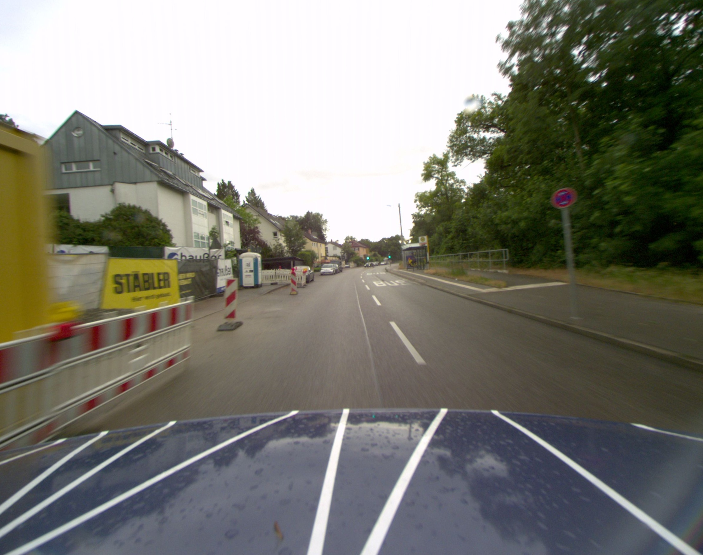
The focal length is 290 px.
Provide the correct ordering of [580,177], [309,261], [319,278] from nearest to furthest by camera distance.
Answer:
[580,177] < [319,278] < [309,261]

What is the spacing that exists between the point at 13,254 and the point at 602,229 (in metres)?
16.9

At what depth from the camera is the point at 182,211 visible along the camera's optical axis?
2411 centimetres

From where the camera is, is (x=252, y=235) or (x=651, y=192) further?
(x=252, y=235)

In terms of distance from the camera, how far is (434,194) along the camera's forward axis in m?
46.8

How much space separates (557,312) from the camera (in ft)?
24.5

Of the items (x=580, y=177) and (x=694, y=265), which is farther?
(x=580, y=177)

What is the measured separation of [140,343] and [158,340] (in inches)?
13.7

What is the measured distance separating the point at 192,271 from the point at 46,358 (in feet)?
35.7

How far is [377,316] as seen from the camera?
8.79m

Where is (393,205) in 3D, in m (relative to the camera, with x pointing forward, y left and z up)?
(39.23, -5.70, 9.87)

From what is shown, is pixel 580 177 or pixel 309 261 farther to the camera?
pixel 309 261

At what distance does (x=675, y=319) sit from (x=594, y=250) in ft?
21.9

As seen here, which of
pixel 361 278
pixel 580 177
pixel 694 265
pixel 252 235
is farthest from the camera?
pixel 252 235

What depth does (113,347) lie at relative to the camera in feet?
10.5

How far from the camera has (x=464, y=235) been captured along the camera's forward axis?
2725 centimetres

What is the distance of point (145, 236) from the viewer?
18.4 meters

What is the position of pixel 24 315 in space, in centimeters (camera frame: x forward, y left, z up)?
(259, 297, -34)

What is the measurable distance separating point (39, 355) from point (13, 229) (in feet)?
3.88

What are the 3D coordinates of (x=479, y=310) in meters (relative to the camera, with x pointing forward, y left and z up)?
(9.17, -3.98, -1.01)

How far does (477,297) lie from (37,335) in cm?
1127

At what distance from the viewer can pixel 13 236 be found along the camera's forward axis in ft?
8.26

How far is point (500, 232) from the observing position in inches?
796
